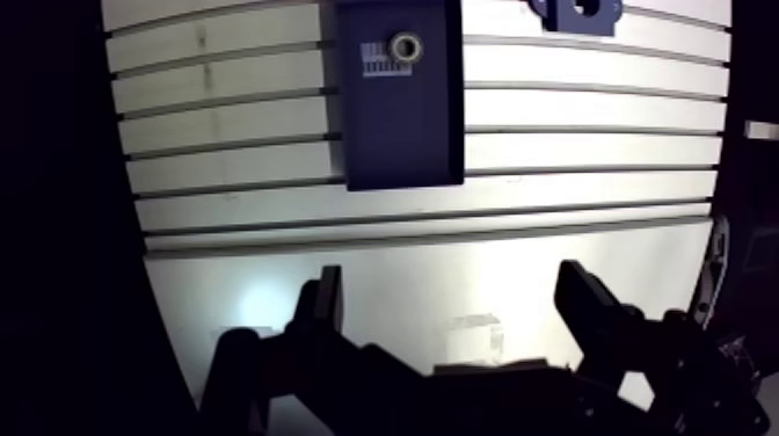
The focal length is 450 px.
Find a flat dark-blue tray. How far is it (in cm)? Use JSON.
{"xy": [400, 133], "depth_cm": 46.9}
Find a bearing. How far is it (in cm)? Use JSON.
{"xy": [406, 48], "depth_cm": 43.0}
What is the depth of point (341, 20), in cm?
41.5
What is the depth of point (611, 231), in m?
0.521
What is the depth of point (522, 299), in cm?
55.7
